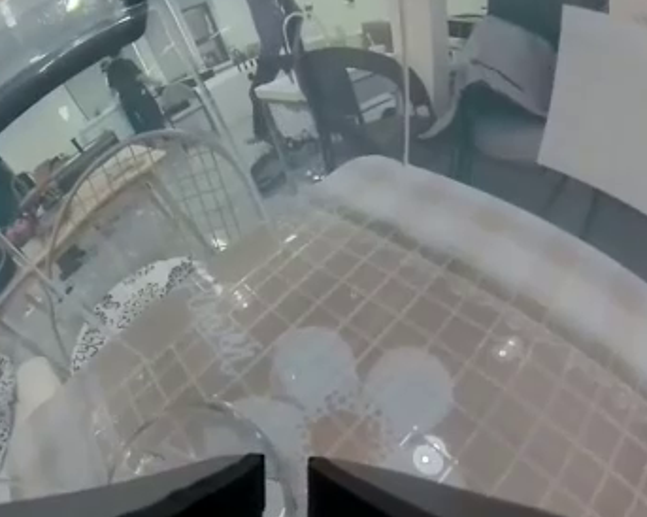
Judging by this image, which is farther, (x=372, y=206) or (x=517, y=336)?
(x=372, y=206)

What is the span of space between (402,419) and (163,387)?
20.6 cm

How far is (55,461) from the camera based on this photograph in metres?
0.16

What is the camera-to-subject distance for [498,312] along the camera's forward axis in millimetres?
210

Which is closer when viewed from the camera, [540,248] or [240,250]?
[540,248]

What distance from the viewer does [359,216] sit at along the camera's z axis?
1.039 ft

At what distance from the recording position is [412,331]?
0.698 ft

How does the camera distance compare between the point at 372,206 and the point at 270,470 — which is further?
the point at 372,206

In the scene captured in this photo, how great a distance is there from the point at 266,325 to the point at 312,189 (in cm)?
19.9

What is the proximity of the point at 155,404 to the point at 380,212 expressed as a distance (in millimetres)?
298

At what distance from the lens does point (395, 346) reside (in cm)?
20.7

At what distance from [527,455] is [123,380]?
34.7 cm

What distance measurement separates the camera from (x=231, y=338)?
237 millimetres

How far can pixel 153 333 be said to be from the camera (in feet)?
0.85

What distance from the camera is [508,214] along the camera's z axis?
28.2 centimetres

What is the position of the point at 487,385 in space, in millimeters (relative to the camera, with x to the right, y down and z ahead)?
(116, 83, 173)

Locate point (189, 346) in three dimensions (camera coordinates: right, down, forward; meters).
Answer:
(-0.126, 0.080, 0.239)
